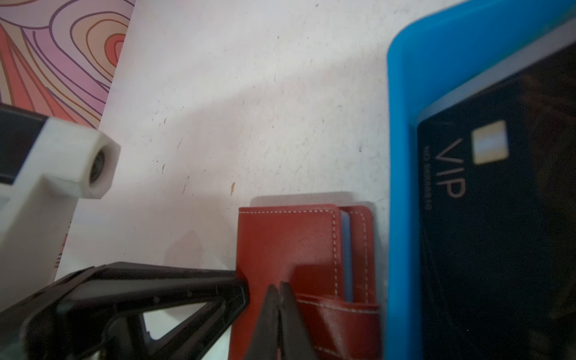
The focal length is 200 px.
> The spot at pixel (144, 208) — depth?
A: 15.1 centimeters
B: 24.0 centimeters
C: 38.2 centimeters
B
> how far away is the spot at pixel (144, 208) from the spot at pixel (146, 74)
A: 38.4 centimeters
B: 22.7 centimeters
B
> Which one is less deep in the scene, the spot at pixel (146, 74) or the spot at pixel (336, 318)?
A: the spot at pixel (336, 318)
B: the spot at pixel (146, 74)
A
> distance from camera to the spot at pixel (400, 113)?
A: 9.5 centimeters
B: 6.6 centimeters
B
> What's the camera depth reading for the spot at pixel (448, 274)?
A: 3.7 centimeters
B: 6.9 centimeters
B
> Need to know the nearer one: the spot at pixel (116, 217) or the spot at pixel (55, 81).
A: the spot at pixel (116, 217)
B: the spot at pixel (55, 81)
A
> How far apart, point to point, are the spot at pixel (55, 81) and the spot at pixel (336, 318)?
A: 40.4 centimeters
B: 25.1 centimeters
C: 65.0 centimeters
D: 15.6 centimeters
C
